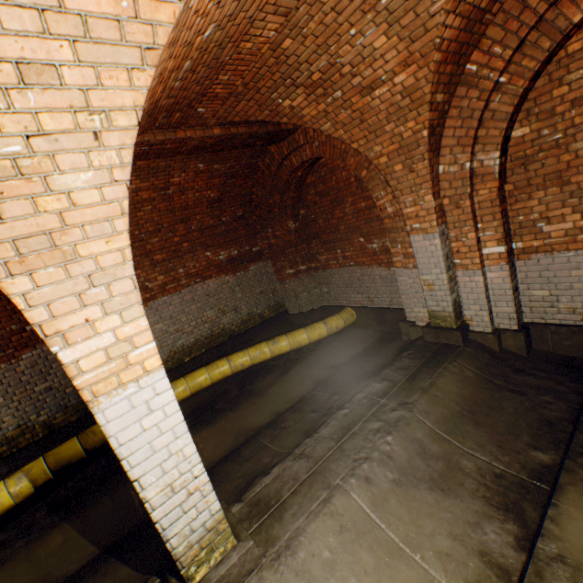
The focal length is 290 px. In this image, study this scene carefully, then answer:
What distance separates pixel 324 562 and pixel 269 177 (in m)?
6.90

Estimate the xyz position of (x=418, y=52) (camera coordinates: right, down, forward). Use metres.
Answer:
(1.32, -2.47, 3.06)

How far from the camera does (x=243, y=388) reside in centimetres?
637

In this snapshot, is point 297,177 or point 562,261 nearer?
point 562,261

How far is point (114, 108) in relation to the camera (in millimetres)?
1574

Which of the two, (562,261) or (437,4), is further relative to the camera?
(562,261)

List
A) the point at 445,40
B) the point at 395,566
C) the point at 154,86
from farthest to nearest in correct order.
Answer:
the point at 445,40 → the point at 395,566 → the point at 154,86

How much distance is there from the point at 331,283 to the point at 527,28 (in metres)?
5.67

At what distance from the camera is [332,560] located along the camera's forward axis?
2435 mm

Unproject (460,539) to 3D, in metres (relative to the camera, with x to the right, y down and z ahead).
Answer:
(1.41, 2.08, 2.46)

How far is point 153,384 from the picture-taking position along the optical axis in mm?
2035

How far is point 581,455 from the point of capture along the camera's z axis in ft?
9.68

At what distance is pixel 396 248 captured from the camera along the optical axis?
541 cm

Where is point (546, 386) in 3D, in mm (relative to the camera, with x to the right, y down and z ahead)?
(3241, 1209, 3736)

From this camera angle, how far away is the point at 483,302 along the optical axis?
174 inches

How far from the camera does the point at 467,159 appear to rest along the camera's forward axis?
3.90m

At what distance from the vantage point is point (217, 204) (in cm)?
706

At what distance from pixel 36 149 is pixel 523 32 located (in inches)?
178

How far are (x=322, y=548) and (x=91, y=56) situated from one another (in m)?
3.69

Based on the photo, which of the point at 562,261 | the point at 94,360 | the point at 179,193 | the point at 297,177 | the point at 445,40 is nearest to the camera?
the point at 94,360

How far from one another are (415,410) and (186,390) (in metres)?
4.41

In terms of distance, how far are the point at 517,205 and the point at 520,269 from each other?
932 mm

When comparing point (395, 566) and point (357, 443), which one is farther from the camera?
point (357, 443)
